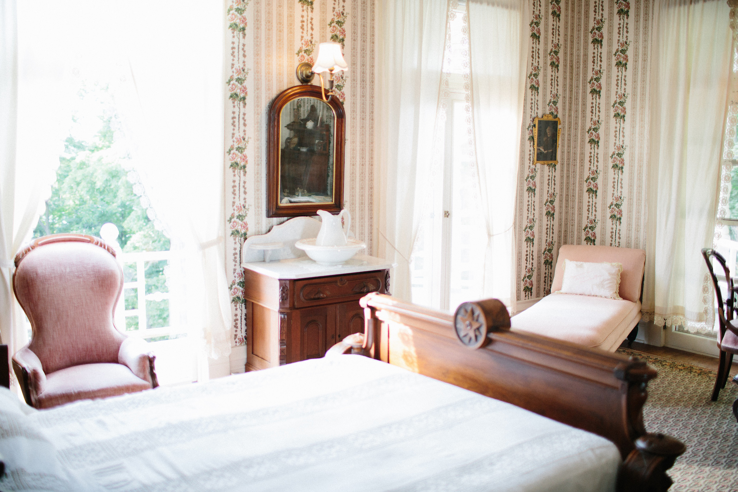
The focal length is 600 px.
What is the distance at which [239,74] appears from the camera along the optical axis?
3561mm

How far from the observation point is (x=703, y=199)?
4414 mm

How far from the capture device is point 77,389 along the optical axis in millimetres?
2555

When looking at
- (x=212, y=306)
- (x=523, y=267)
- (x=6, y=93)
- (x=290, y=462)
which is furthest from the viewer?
(x=523, y=267)

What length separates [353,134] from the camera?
406 cm

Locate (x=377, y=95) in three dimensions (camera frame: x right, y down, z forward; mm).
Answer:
(60, -1035, 4121)

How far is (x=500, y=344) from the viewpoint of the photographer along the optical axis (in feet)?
6.77

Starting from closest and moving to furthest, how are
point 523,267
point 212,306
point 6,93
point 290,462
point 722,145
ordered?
point 290,462 < point 6,93 < point 212,306 < point 722,145 < point 523,267

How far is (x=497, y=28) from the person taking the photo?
4.59 m

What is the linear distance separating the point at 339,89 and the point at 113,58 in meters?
1.40

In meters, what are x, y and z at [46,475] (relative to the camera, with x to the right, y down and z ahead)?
(-0.74, 0.53, 1.38)

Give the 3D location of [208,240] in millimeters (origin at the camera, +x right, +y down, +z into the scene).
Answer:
(-928, -31, 3463)

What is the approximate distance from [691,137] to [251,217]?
3.28 metres

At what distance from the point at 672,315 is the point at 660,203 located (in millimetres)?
878

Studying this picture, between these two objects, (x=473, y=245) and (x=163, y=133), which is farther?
(x=473, y=245)

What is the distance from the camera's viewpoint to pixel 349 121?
4.03 metres

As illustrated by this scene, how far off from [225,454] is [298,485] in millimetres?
281

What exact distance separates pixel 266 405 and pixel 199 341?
5.41 ft

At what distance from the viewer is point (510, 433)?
5.63ft

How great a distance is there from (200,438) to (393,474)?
1.93 ft

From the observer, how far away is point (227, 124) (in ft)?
11.7

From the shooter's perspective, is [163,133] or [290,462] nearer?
[290,462]
